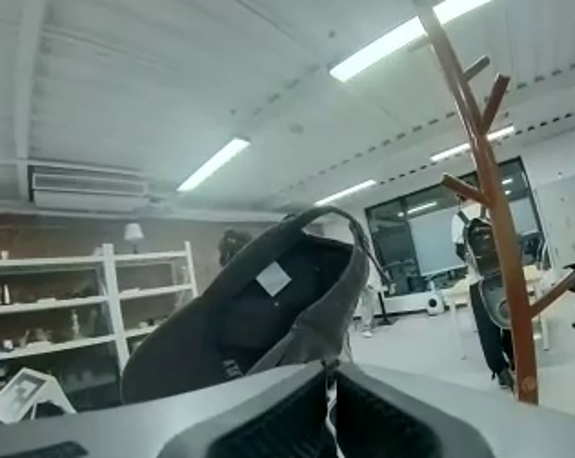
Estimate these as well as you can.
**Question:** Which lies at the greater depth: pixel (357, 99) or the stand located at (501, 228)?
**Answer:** pixel (357, 99)

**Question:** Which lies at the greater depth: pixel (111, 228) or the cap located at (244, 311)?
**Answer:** pixel (111, 228)

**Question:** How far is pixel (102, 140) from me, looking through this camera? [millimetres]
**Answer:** approximately 2511 millimetres

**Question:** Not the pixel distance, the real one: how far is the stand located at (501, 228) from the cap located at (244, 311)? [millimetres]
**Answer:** approximately 359 millimetres

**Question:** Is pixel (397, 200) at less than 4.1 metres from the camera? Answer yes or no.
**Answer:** no

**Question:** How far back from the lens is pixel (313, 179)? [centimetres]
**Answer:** approximately 465.9 centimetres

